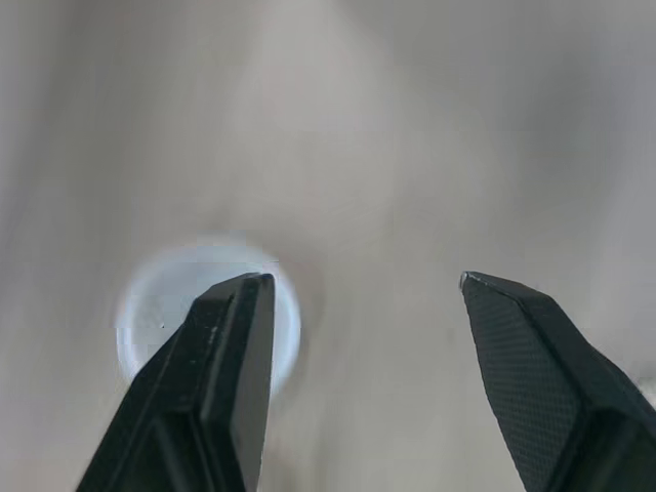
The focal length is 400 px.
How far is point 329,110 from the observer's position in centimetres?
16.9

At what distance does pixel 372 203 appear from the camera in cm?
17.3

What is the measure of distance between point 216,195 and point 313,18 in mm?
84

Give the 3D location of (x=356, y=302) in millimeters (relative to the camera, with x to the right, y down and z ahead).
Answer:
(11, 24, 171)

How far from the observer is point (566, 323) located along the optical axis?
7.0cm

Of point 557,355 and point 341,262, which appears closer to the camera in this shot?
point 557,355

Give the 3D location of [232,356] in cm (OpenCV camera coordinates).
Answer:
(-1.5, 1.7, 6.3)

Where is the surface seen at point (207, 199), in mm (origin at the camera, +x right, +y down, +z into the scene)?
(-48, -19, 158)

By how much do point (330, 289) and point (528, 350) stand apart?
0.345 feet

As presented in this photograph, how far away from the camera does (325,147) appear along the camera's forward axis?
169 mm

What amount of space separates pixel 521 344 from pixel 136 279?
13.3 centimetres

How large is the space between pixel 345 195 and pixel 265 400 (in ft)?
0.34

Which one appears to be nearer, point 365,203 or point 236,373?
point 236,373

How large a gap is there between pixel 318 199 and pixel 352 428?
0.10 metres

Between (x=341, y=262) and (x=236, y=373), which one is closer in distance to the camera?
(x=236, y=373)

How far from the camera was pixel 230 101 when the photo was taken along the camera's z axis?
160 mm

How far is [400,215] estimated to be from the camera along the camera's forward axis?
0.575 feet

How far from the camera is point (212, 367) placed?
2.38 inches

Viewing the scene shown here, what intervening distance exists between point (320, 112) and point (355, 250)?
6.0cm

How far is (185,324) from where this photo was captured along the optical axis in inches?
2.75

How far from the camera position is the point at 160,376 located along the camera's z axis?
61 mm
